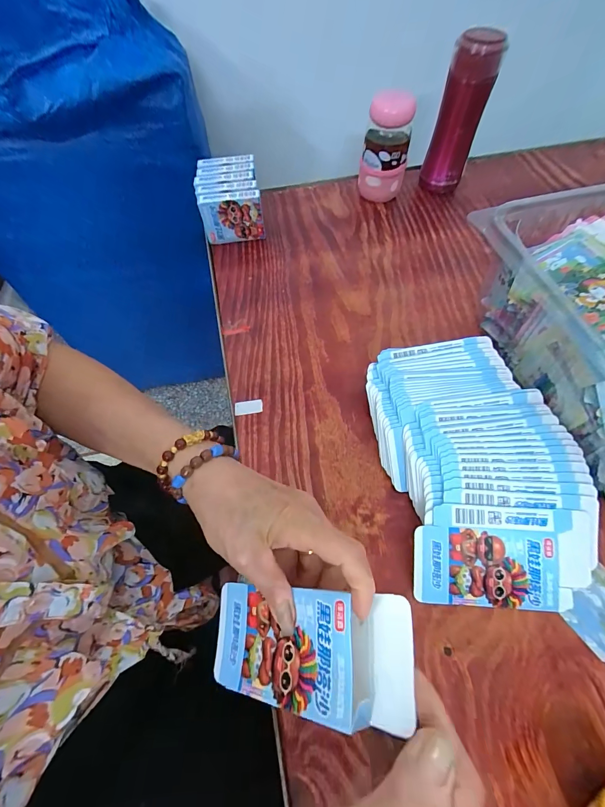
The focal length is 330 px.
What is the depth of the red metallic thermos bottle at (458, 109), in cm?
50.4
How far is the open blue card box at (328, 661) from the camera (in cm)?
21.8
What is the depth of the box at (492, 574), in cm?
28.4
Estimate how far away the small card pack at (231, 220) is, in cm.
51.2
